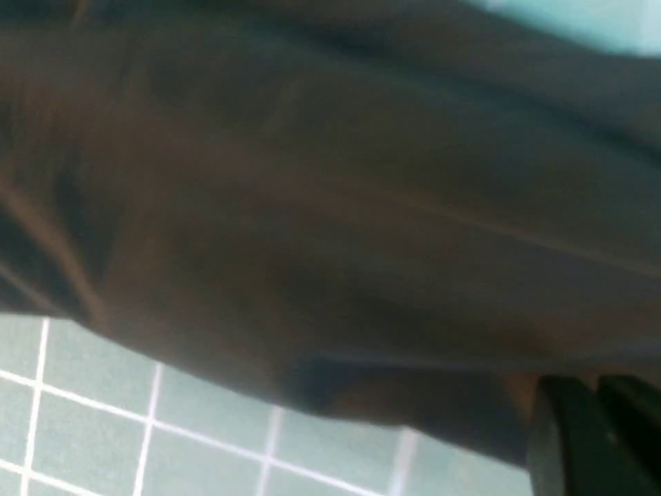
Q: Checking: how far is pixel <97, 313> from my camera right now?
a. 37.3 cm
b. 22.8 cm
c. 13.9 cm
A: b
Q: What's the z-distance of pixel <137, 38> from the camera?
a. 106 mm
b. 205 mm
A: b
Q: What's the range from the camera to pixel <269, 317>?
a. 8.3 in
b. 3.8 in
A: a
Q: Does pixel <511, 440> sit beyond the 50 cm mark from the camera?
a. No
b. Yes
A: a
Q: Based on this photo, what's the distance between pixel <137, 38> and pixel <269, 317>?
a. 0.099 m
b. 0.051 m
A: a
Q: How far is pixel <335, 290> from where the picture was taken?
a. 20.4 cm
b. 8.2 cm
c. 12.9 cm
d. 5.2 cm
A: a
